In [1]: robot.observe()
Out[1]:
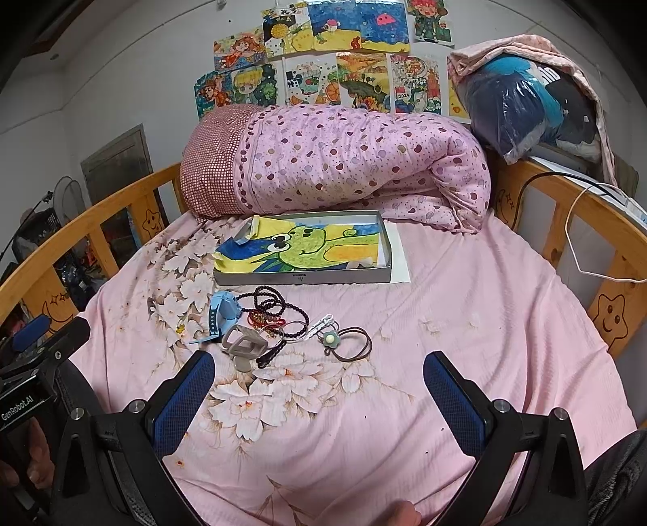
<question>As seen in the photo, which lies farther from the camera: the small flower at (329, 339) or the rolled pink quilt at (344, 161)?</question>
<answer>The rolled pink quilt is the farther one.</answer>
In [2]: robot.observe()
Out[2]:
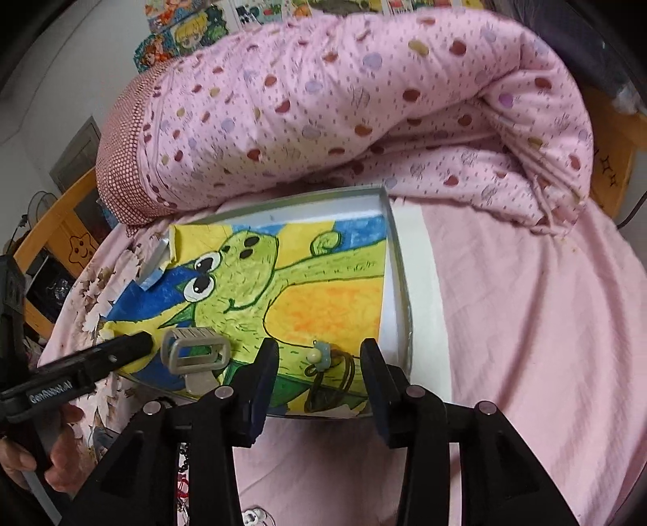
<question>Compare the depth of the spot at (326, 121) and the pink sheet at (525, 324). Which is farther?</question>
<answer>The spot at (326, 121) is farther.</answer>
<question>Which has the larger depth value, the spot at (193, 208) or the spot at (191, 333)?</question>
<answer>The spot at (193, 208) sits farther back.</answer>
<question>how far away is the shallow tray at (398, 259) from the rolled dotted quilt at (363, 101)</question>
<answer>It's about 0.160 metres.</answer>
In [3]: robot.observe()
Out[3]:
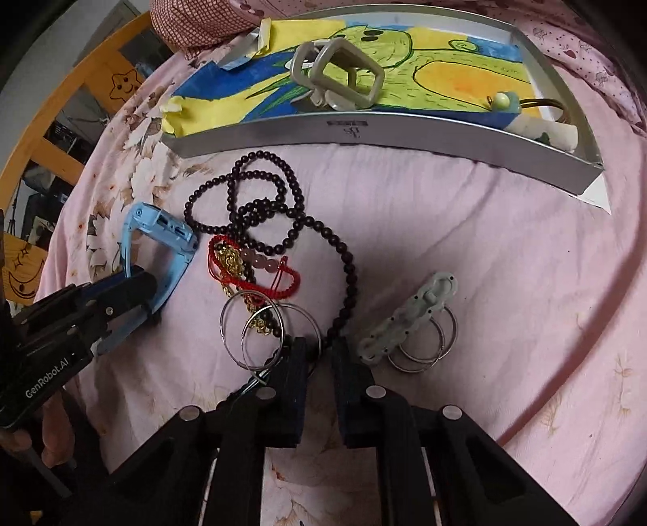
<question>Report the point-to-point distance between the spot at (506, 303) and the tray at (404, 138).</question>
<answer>Best guess: 0.104 metres.</answer>
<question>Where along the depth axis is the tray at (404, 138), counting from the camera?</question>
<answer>Around 0.118 metres.</answer>
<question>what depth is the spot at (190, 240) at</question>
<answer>It's about 0.148 metres away.</answer>
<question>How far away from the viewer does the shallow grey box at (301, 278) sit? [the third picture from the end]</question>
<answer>I'd estimate 0.450 metres.</answer>
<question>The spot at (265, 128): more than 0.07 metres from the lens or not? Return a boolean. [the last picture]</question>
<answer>true</answer>
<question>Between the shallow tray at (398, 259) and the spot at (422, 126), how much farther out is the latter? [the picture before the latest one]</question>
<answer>The spot at (422, 126) sits 0.049 metres further back.</answer>
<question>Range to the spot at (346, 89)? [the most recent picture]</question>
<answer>Maybe 0.118 metres.</answer>
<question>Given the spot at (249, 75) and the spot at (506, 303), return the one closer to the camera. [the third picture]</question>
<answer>The spot at (506, 303), I think.</answer>
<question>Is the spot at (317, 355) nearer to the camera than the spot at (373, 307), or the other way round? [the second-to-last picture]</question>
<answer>The spot at (317, 355) is closer to the camera.</answer>
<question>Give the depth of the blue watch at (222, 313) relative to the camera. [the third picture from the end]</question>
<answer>0.395 metres or so.</answer>
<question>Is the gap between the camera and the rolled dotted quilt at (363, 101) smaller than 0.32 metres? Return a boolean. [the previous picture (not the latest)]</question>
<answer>true</answer>
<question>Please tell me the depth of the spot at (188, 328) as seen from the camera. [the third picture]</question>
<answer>0.144 metres.</answer>
